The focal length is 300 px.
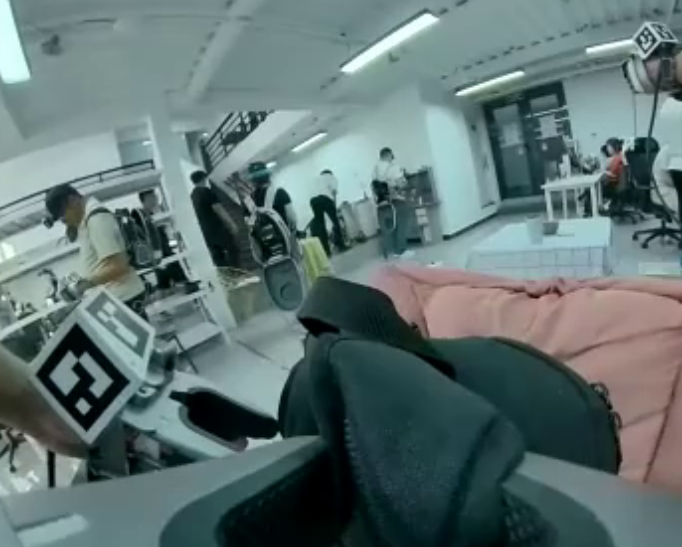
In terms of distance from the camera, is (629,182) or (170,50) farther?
(629,182)

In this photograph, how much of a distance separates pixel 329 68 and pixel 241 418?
4.540m

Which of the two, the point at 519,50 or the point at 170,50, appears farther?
the point at 519,50

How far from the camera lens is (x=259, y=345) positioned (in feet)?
9.500

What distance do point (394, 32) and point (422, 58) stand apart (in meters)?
1.959

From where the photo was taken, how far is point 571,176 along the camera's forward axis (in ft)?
11.185

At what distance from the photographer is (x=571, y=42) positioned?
10.286ft

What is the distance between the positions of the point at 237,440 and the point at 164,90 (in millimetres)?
4210

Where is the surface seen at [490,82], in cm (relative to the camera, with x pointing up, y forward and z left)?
(314.5, 406.8, -230.0)

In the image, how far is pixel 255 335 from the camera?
3203mm

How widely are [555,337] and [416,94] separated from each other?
520.5 cm

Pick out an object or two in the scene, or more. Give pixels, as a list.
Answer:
- strap [416, 488]

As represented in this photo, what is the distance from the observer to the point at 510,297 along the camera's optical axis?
37.5 cm

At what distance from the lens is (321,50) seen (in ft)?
10.526

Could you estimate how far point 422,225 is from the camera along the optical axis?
4838mm

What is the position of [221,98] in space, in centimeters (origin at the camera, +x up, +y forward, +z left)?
(226.3, 358.7, 158.6)

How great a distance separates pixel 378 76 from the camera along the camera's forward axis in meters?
4.327

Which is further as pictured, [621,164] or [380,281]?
[621,164]
